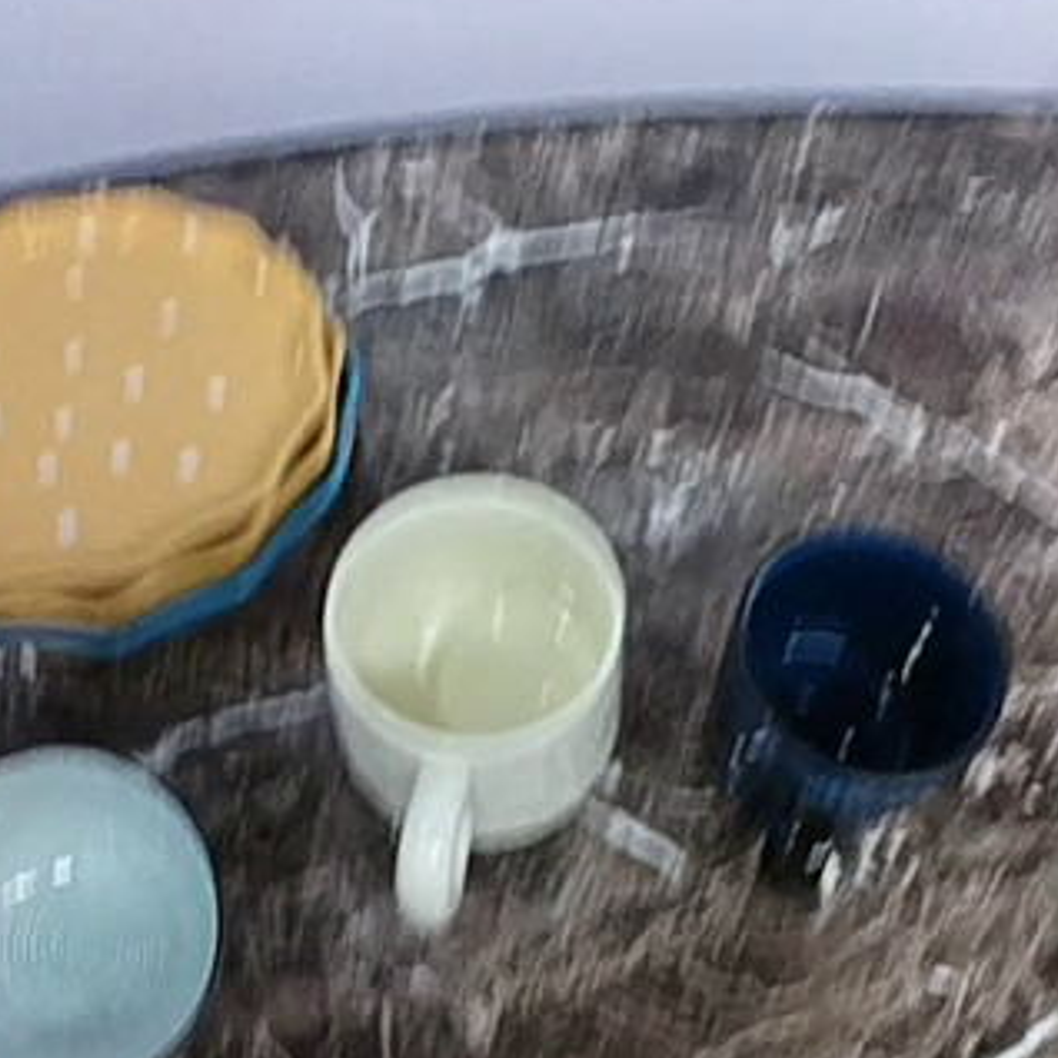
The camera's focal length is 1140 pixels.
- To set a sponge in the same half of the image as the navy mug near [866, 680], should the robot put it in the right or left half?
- right
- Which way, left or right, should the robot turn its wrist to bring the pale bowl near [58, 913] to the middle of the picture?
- left
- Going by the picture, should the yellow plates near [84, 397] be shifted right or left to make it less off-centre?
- right
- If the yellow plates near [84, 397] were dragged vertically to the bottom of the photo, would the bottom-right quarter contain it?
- no
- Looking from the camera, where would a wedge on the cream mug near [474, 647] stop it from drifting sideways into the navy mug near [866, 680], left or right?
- right
